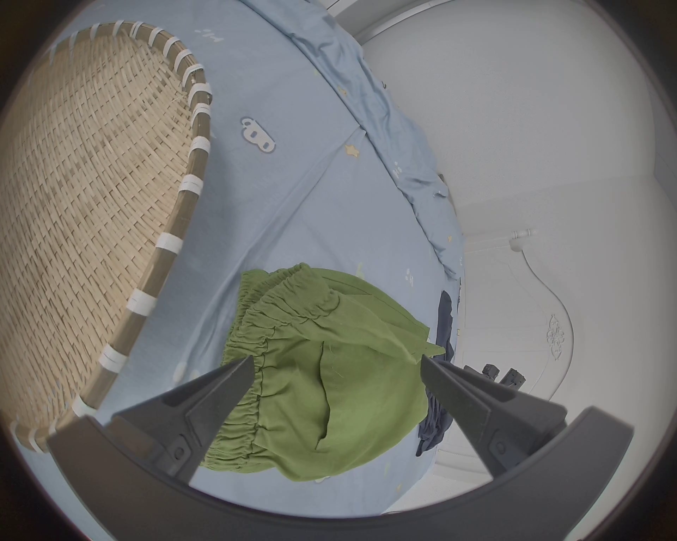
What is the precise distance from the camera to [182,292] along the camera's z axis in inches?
4.32

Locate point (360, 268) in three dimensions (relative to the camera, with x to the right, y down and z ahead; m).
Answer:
(0.034, -0.004, 0.277)

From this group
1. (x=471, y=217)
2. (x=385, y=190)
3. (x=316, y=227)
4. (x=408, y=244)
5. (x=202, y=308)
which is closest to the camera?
(x=202, y=308)

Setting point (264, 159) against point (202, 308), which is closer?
point (202, 308)

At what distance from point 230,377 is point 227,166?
175 millimetres

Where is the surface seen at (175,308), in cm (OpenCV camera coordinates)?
(-11.9, 2.7, 10.4)

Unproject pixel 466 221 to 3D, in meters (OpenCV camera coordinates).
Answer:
(1.102, -0.427, 1.352)

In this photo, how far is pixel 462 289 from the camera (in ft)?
3.348

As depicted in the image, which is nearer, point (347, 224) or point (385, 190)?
point (347, 224)

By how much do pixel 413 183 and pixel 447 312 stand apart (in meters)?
0.468

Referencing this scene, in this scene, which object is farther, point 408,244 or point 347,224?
point 408,244

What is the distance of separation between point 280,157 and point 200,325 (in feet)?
0.631

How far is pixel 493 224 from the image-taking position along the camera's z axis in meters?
1.136

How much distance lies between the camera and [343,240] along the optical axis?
25.5cm

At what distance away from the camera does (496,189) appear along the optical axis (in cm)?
117.9

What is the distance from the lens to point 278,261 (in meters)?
0.176

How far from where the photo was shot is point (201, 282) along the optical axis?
0.121 metres

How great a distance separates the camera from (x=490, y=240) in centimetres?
104.2

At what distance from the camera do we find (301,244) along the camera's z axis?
0.200m

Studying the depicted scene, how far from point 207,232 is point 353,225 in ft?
0.663

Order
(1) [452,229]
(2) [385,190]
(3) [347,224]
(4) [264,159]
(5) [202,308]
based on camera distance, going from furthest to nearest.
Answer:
(1) [452,229], (2) [385,190], (3) [347,224], (4) [264,159], (5) [202,308]

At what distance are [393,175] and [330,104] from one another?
228 millimetres
